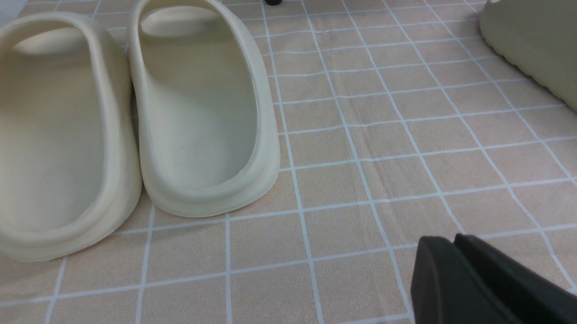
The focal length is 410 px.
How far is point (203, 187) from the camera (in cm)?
25.0
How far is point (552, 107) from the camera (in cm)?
33.8
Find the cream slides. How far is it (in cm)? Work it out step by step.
Location: (198, 116)
Edges: (138, 112), (270, 98)
Size in the image = sqrt((270 - 138)^2 + (112 - 98)^2) = 133 px
True size: about 9.4 cm
Depth = focal length * true size / size in the image = 410 * 9.4 / 133 = 29.0 cm
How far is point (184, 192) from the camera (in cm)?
24.4
